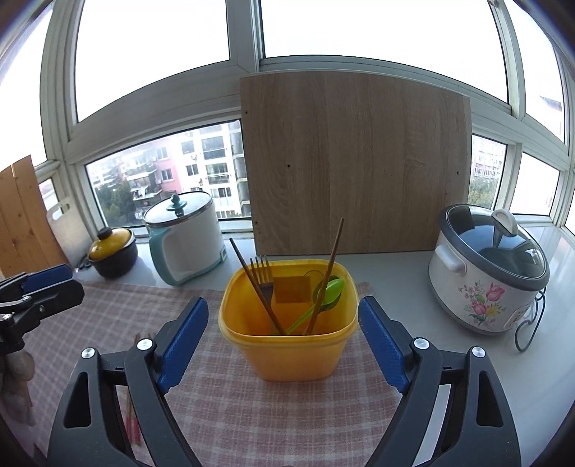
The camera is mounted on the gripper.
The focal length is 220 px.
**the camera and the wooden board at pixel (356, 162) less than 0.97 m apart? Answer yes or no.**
yes

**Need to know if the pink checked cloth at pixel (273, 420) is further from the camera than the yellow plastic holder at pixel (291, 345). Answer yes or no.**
yes

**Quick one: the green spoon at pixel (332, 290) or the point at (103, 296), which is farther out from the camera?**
The point at (103, 296) is farther.

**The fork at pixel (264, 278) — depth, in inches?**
It's 10.9 in away.

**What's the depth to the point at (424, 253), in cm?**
Maybe 47.6 cm.

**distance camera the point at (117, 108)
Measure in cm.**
Depth: 40.1 cm.

